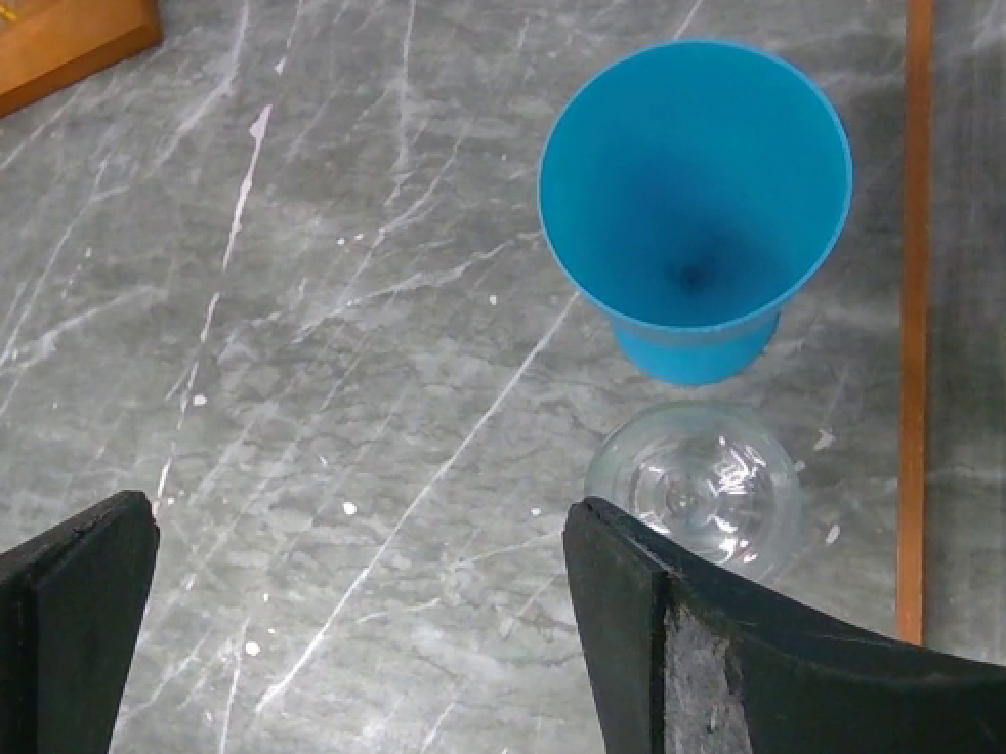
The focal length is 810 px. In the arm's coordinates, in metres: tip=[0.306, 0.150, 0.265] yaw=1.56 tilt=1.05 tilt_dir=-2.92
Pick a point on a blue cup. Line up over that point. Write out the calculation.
Blue cup: at (695, 171)
Where the gripper would land: (576, 506)
Error right in the picture ≈ 0.060 m
Error up in the picture ≈ 0.118 m
Picture right, in the arm's axes = (cos(yaw), sin(yaw)) = (cos(1.56), sin(1.56)) = (0.011, 1.000)
Picture up, in the arm's axes = (-sin(yaw), cos(yaw)) = (-1.000, 0.011)
Move = error right × picture right + error up × picture up = 0.060 × (0.011, 1.000) + 0.118 × (-1.000, 0.011) = (-0.117, 0.061) m
New position = tip + move = (0.306, 0.150) + (-0.117, 0.061) = (0.189, 0.211) m
Distance to move = √((-0.117)² + 0.061²) = 0.132 m
Lined up before moving (within 0.02 m)? 0.132 ≥ 0.02, so no
